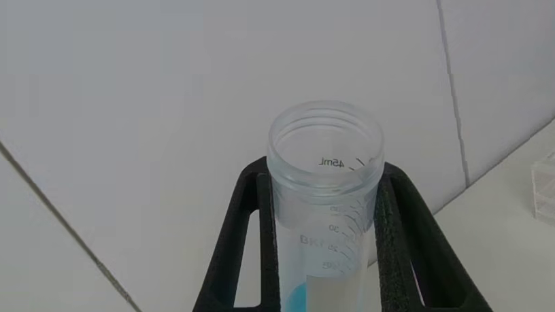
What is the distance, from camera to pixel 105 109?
0.32m

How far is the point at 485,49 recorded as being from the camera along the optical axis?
0.49 metres

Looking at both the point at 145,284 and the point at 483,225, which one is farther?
the point at 483,225

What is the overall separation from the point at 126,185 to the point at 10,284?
0.362 ft

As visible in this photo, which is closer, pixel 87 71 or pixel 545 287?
pixel 87 71

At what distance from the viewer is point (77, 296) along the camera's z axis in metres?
0.35

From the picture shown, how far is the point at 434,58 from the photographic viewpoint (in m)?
0.46

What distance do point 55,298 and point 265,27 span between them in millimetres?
274

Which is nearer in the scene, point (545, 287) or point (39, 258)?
point (39, 258)

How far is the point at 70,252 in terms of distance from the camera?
33.7 cm

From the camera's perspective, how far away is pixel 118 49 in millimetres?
317

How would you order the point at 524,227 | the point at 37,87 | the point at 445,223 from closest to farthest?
the point at 37,87
the point at 524,227
the point at 445,223

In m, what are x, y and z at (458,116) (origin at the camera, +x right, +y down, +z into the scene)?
(0.210, -0.045, 0.507)

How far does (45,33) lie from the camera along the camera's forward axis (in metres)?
0.29

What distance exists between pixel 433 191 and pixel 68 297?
0.41 meters

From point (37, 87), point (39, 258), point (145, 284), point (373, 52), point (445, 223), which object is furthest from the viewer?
point (445, 223)

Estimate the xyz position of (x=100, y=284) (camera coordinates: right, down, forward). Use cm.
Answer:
(-14.6, 10.6, 35.7)

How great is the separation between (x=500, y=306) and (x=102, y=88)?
39.9 cm

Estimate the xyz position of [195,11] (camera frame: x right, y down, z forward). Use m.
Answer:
(-0.061, -0.107, 0.335)

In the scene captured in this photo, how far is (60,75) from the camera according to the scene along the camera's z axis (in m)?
0.30

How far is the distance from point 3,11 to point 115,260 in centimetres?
19.5

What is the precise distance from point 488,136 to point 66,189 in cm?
47.5

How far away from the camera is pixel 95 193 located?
0.34 metres
